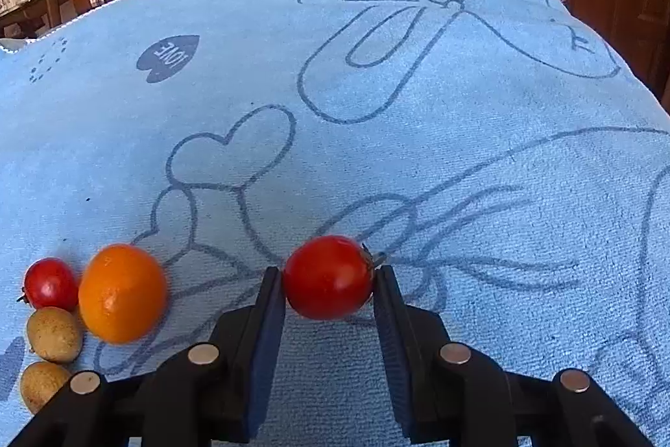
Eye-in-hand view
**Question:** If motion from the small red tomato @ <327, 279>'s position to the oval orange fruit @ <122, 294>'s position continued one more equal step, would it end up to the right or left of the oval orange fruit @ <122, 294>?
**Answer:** left

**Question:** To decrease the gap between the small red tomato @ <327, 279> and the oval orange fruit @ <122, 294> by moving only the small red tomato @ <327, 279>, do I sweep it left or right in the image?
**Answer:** left

